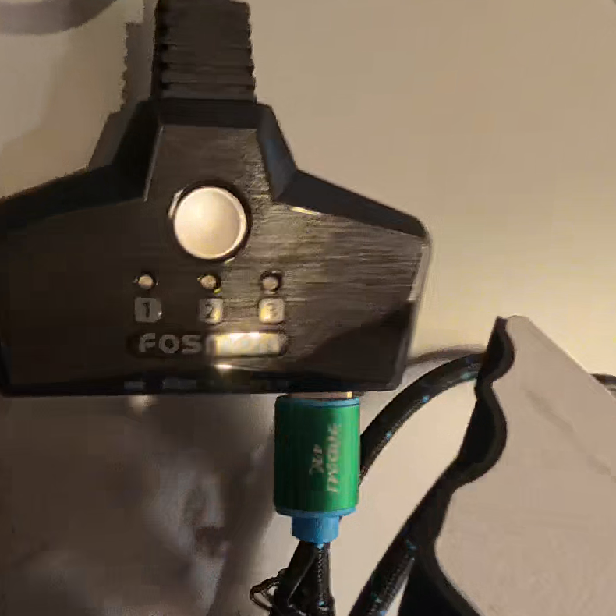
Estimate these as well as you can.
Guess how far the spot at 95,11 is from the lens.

14.5 cm.

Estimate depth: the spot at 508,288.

19.8 cm.

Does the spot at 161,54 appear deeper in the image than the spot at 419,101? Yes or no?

No.

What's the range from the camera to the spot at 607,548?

7.9 cm.

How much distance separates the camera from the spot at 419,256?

14.2 cm.

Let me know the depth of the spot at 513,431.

9.5 cm.

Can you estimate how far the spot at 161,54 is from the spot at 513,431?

9.8 cm.

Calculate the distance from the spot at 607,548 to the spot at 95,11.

14.5 cm.

